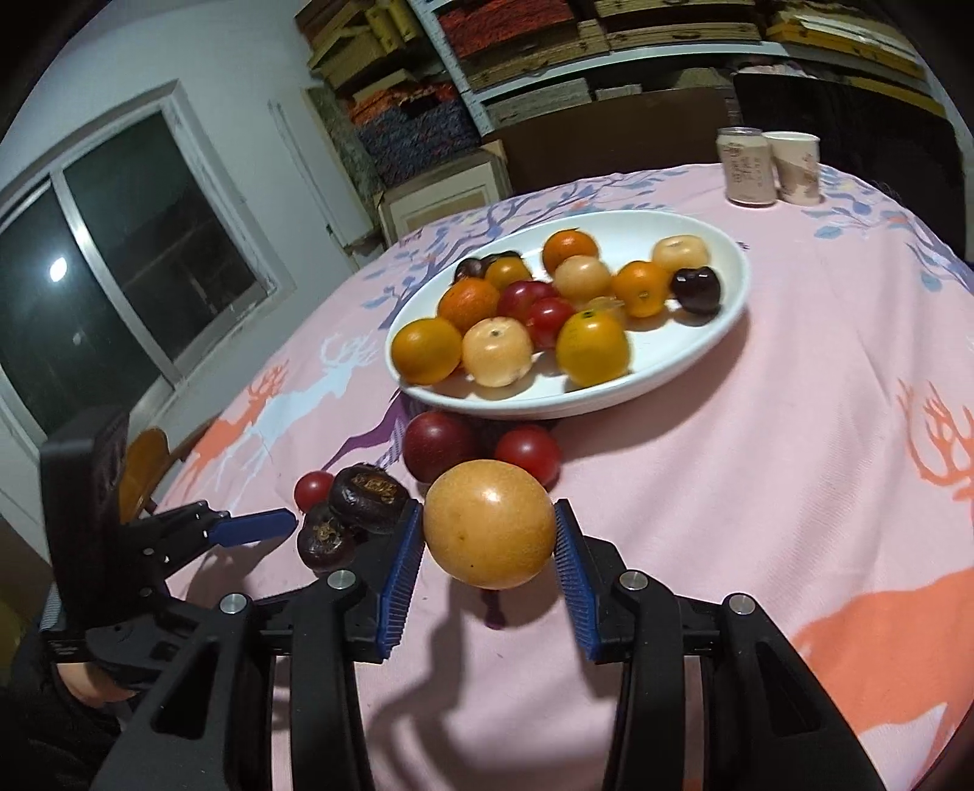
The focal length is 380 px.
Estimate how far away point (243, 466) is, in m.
0.297
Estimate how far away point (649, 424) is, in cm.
16.8
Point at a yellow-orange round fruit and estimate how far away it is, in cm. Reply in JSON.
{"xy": [488, 517], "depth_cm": 10.4}
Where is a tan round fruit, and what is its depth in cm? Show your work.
Pixel: (498, 347)
Edges: (462, 355), (532, 348)
Size in the image = sqrt((532 - 462)^2 + (355 - 348)^2) = 70 px
Actual size ≈ 3.9 cm
Distance from the camera = focal length * actual size / size in the image = 380 * 3.9 / 70 = 21.2 cm
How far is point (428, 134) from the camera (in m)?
1.247
